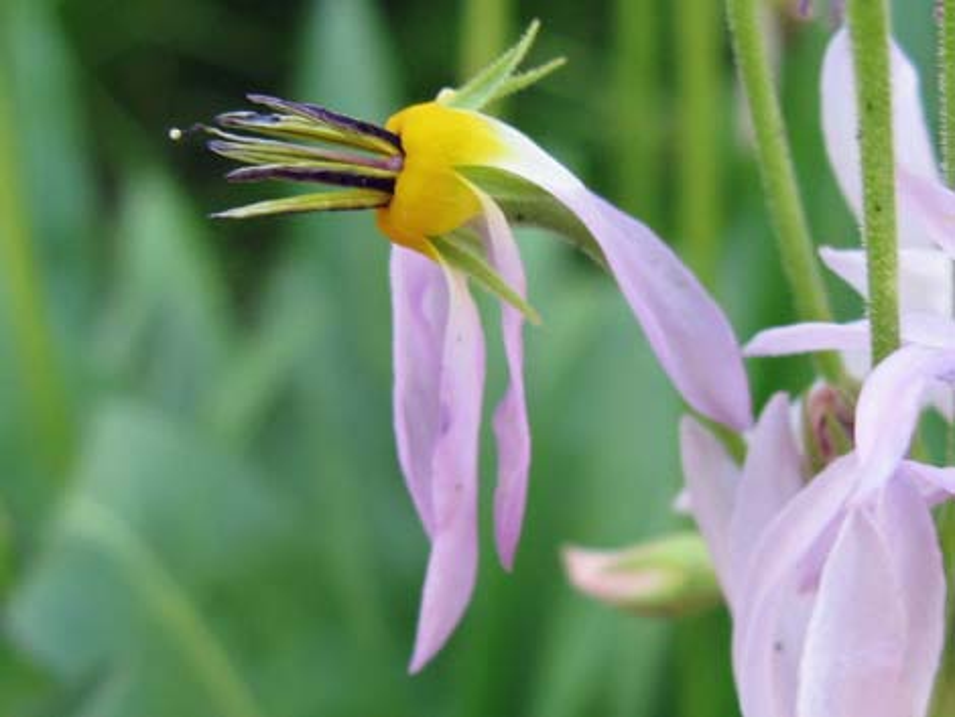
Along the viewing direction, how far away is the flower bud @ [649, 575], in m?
roughly 0.142 metres
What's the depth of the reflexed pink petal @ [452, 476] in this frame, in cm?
roughly 11.7 centimetres
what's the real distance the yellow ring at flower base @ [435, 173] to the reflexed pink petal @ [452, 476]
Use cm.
roughly 1.2 centimetres
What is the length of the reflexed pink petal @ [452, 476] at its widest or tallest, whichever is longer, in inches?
roughly 0.6 inches
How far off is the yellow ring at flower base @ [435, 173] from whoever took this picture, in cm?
roughly 11.7 centimetres
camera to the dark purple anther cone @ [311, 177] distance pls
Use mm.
roughly 118 millimetres
